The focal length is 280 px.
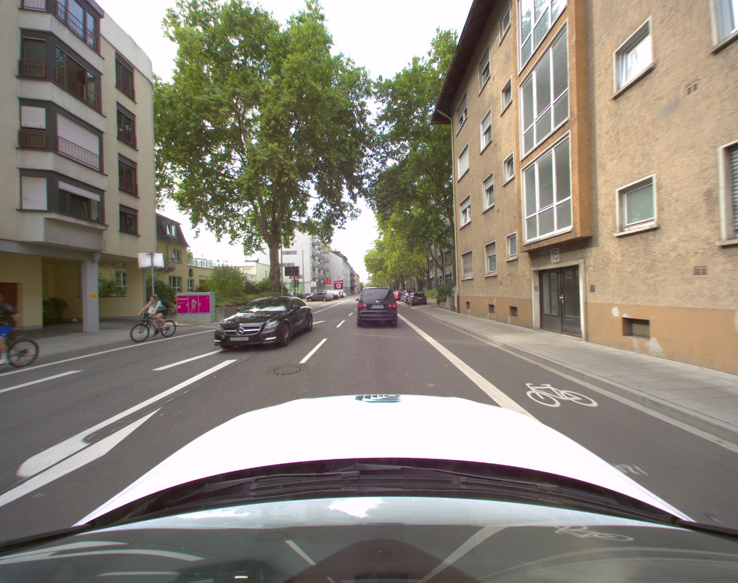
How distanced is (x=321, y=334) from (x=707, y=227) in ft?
30.7

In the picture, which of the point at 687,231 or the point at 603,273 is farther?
the point at 603,273

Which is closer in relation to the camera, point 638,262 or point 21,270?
point 638,262

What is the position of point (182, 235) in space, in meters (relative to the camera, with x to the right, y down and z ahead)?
(-24.28, -6.80, 34.93)

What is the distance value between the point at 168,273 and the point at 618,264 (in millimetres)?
38867

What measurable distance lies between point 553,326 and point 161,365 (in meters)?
10.5

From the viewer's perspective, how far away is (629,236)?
226 inches

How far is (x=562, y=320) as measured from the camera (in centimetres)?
803

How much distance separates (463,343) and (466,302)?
8365mm

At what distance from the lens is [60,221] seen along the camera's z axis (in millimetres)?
10892

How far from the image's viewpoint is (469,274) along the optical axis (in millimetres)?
15254

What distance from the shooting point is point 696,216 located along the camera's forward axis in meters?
4.56

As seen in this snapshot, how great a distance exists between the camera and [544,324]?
8836 millimetres

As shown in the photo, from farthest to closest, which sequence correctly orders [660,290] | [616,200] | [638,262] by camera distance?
[616,200] → [638,262] → [660,290]

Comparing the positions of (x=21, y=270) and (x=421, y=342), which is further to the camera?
(x=21, y=270)

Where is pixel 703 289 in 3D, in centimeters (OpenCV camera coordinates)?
(536, -1, 449)

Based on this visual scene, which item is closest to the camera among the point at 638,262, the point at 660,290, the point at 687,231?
the point at 687,231

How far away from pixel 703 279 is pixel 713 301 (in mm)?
362

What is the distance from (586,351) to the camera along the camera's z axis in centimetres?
577

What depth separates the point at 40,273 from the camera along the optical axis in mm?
12866

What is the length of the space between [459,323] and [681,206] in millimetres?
7588

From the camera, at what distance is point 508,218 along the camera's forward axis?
34.9ft

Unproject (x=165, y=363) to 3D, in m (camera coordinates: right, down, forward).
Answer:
(-4.78, 1.66, 6.34)
